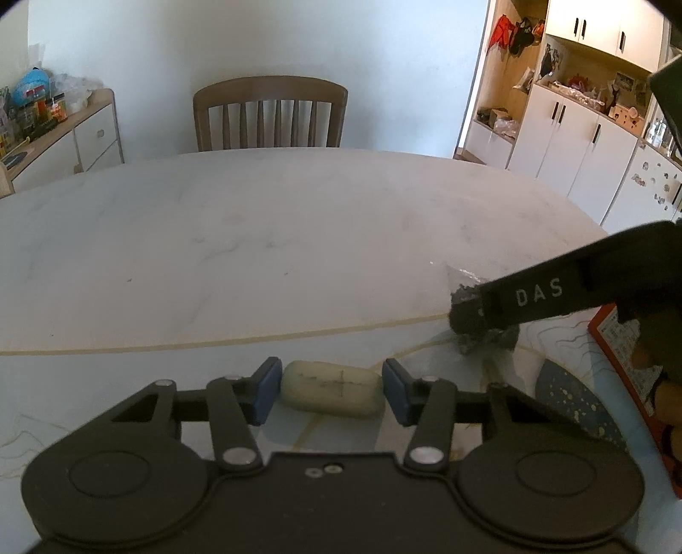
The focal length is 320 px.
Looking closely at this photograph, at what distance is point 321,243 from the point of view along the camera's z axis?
256 mm

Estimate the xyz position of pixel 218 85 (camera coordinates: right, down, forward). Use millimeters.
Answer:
(-325, -568, 703)

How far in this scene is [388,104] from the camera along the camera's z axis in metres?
0.988

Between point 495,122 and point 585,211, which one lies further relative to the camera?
point 495,122

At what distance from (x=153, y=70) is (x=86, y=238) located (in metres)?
0.850

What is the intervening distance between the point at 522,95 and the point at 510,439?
2985 mm

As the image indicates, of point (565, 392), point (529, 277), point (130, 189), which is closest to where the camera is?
point (529, 277)

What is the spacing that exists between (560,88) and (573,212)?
7.061 ft

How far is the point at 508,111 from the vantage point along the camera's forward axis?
2.247 m

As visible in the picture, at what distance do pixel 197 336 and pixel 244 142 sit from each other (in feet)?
2.857

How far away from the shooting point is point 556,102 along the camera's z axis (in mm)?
1528

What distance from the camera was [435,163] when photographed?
1.380 ft

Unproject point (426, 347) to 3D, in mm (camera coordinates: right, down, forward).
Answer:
(58, 36, 193)

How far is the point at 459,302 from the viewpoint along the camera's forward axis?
0.188m

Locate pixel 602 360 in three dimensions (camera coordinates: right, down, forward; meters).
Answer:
(0.229, 0.060, 0.194)

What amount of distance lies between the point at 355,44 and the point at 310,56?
6.13 inches

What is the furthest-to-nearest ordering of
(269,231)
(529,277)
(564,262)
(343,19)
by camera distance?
1. (343,19)
2. (269,231)
3. (529,277)
4. (564,262)

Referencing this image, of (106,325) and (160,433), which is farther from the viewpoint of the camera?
(106,325)

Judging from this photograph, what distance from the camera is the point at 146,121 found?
2.631 ft

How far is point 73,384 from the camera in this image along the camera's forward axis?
0.457 ft

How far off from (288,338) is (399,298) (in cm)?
8.4

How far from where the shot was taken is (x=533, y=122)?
1.797m

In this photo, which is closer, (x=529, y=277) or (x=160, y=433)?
(x=160, y=433)
